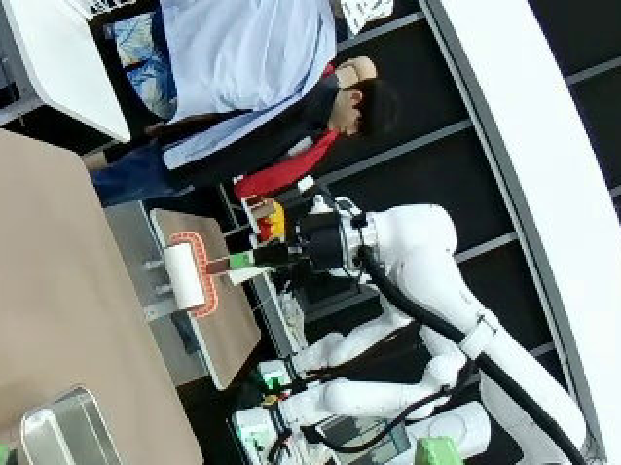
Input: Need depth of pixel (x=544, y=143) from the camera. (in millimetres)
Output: Close to 4122 mm.
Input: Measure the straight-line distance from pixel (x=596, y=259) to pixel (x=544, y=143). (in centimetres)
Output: I get 77.7 cm.
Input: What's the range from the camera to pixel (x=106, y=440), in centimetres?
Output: Its depth is about 70.0 cm.
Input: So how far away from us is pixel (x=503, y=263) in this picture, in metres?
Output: The camera is 4.445 m from pixel (x=503, y=263).
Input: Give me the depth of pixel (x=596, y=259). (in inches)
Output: Pixel (x=596, y=259) sits about 162.7 in away.
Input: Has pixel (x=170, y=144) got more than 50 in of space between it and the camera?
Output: yes
